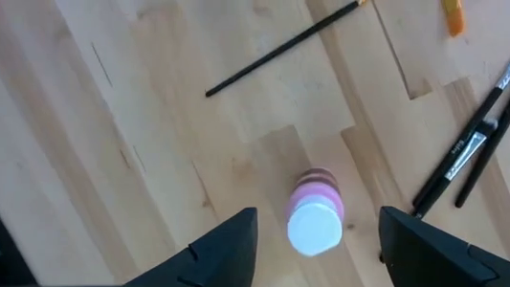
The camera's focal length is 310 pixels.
Query: Give the straight-line distance between the pink bottle at 315,215 and the tool tip. Tell me briefly.
Result: roughly 4.0 cm
